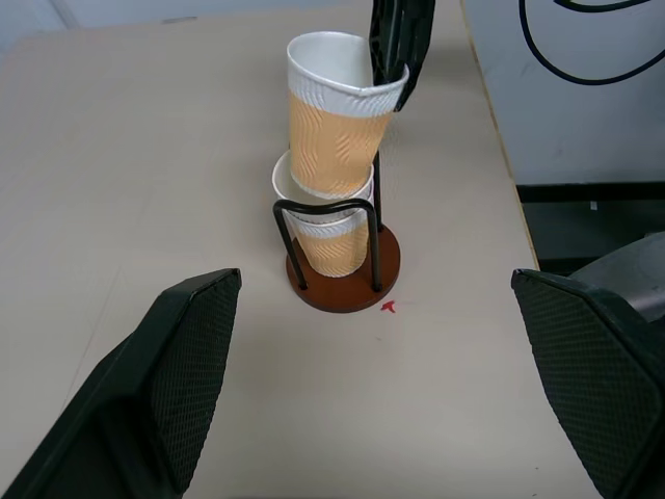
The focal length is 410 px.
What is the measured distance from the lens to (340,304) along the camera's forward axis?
1.127 ft

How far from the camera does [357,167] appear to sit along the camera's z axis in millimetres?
253

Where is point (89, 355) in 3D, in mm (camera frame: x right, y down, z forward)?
(-210, 90, 352)

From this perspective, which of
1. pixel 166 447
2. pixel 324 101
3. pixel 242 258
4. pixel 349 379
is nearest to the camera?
pixel 166 447

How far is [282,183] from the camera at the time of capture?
298 millimetres

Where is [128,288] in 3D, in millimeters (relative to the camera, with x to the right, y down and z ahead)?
(-193, 35, 386)

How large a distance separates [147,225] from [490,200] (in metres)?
0.349

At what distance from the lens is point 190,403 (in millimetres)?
72

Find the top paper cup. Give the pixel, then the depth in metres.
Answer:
(336, 127), 0.227 metres

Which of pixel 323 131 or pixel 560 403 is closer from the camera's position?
pixel 560 403

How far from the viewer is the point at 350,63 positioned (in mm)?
253

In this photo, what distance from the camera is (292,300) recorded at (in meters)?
0.359

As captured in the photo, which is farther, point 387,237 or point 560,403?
point 387,237

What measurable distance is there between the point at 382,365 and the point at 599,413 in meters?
0.256

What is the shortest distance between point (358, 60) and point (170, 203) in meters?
0.277

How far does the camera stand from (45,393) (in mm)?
337

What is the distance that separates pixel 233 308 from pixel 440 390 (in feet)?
0.809

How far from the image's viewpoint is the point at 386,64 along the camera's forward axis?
0.235 meters

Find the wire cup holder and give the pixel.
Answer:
(342, 273)
